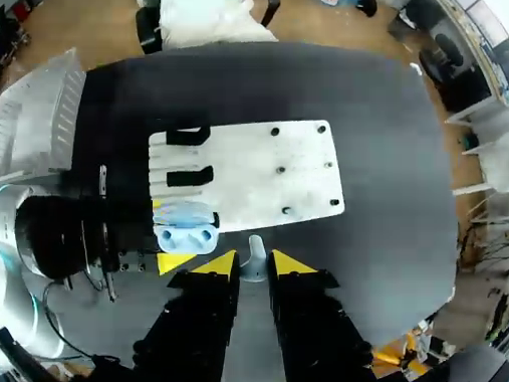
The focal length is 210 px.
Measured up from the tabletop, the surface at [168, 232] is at 14.1 cm.
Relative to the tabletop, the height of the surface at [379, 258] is 0.0 cm.
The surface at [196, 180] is 2.6 cm above the tabletop.
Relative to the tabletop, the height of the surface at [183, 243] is 14.3 cm.
